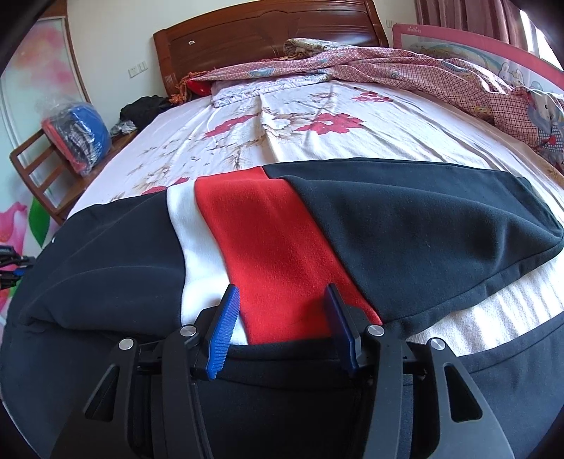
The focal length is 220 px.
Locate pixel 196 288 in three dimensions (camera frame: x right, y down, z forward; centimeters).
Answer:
(-5.6, 3.4, 13.1)

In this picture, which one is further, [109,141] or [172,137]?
[109,141]

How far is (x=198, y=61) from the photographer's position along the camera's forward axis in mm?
1079

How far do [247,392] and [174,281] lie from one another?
8.8 cm

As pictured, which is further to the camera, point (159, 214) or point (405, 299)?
point (159, 214)

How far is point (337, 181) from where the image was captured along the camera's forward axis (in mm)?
145

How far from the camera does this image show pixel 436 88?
1.171 ft

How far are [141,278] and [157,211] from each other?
0.218ft

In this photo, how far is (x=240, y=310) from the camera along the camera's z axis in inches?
4.64

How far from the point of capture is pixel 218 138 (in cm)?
35.2

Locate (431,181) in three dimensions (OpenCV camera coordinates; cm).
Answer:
(14.6, -5.4, 17.2)

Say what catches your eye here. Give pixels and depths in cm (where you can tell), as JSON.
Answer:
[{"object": "wooden chair", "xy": [42, 166]}, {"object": "bed", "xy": [317, 116], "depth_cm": 34.2}, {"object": "wooden headboard", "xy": [268, 31]}, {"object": "checked pink quilt", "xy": [440, 74]}, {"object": "pants", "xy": [423, 219], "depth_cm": 11.9}]

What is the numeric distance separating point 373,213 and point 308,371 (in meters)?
0.097

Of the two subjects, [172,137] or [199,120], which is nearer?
[172,137]

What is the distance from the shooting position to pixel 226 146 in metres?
0.314

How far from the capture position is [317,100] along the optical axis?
439 mm

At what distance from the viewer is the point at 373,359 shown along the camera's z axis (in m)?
0.062

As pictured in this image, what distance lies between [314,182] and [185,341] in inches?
4.90
